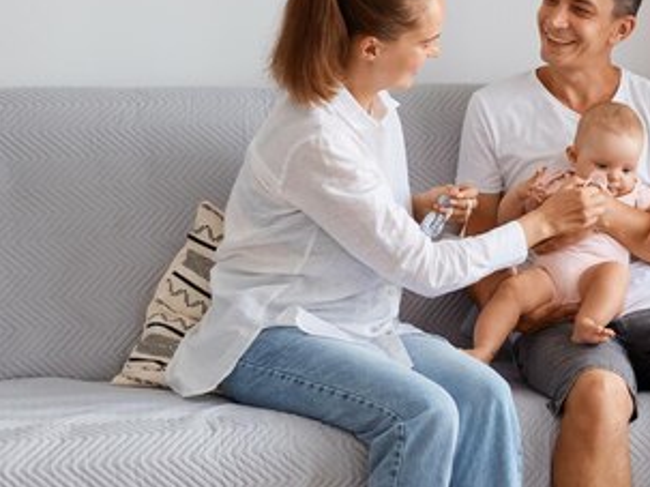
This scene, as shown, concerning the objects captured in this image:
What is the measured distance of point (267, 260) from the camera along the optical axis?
2.57m

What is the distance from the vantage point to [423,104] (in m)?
3.07

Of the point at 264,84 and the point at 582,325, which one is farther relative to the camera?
the point at 264,84

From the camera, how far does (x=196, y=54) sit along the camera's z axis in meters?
3.17

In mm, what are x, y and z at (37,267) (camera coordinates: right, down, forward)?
(-466, 39, 2836)

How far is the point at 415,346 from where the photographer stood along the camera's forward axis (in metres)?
2.61

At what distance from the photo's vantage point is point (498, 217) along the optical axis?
2.84 metres

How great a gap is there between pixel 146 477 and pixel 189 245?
60 centimetres

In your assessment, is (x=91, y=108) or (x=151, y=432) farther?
(x=91, y=108)

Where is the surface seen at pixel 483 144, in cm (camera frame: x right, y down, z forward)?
(27, -17, 292)

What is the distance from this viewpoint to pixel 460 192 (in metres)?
2.68

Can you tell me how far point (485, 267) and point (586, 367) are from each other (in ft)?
0.70

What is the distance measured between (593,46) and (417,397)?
790 millimetres

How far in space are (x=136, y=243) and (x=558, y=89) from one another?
76 cm

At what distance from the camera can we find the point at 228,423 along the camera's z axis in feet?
7.98

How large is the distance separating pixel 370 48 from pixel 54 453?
73 centimetres

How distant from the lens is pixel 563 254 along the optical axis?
9.05 ft

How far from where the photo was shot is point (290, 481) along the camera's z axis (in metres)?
2.37

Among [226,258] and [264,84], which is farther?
[264,84]

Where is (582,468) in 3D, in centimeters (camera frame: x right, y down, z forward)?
(37, 33, 247)

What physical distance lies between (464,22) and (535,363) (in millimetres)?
878
